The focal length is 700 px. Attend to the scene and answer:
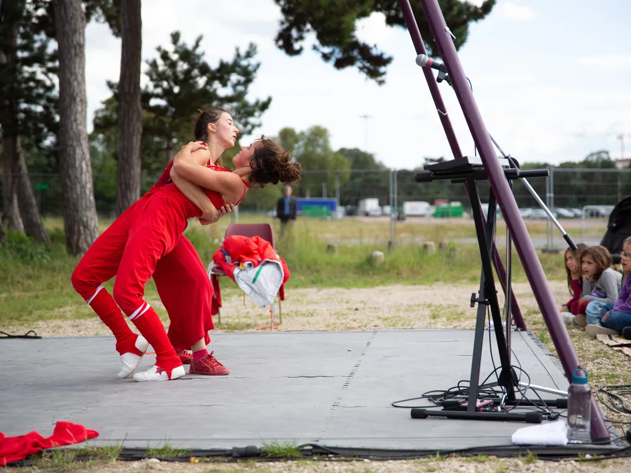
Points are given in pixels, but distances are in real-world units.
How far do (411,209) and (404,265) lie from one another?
131 inches

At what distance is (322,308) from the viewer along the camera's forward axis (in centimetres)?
814

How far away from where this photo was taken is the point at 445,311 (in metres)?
7.57

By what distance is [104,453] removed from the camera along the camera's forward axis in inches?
110

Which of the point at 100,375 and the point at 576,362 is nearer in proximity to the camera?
the point at 576,362

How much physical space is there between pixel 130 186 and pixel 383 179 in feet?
17.4

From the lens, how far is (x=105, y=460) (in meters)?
2.74

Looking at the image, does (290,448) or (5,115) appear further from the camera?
(5,115)

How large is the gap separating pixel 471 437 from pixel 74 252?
10.5 m

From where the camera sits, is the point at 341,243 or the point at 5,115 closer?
the point at 341,243

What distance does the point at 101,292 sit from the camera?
4.19 meters

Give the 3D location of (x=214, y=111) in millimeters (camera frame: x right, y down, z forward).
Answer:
(-633, -783, 4394)

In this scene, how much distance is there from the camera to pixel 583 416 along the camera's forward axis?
9.13 feet

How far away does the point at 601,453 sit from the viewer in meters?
2.67

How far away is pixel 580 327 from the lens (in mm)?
6309

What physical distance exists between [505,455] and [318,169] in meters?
72.7

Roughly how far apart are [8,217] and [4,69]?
3676mm

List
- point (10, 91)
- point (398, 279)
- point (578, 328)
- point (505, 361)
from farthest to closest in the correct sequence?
point (10, 91) → point (398, 279) → point (578, 328) → point (505, 361)

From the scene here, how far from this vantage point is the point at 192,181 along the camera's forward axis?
411 centimetres

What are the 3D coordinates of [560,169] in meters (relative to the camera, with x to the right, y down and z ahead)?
(5.22, -1.42, 14.89)

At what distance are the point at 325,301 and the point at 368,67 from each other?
22.0 ft

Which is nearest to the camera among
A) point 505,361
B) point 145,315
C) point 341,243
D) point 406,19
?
point 505,361

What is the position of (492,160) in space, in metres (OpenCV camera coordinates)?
(0.79, -0.34, 3.13)
